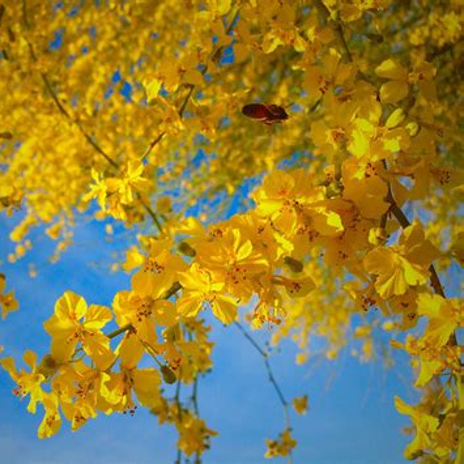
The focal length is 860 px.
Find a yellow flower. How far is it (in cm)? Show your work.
Position in the image: (401, 263)
Edge pixels: (375, 286), (426, 241)
Size in pixels = √((426 − 375)² + (286 − 241)²) = 68 px
Physical size ≈ 2.4 cm
Depth = focal length × physical size ÷ size in pixels = 860 × 2.4 ÷ 68 = 30.4 cm
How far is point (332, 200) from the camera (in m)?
0.301
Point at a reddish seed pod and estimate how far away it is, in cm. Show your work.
Position in the image: (264, 113)
Edge pixels: (242, 109), (286, 116)
Size in pixels = √((286 − 242)² + (116 − 109)²) = 45 px
Physical size ≈ 1.7 cm
Depth = focal length × physical size ÷ size in pixels = 860 × 1.7 ÷ 45 = 32.5 cm
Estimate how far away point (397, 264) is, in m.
0.303
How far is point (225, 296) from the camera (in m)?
0.302
